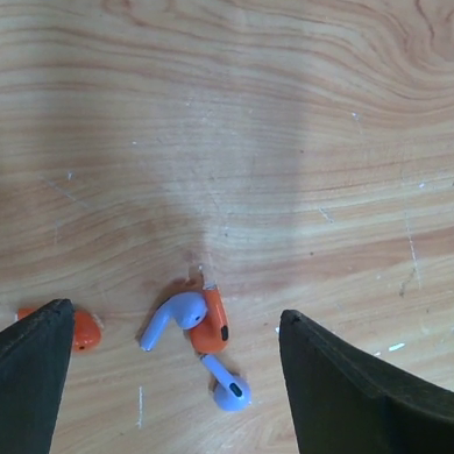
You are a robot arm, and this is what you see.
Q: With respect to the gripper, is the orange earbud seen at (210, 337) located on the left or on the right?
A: right
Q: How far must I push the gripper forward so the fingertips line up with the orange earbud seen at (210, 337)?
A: 0.5 inches
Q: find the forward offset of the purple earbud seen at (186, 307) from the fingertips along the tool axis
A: 0.7 inches
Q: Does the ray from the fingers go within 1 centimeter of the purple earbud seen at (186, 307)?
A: no
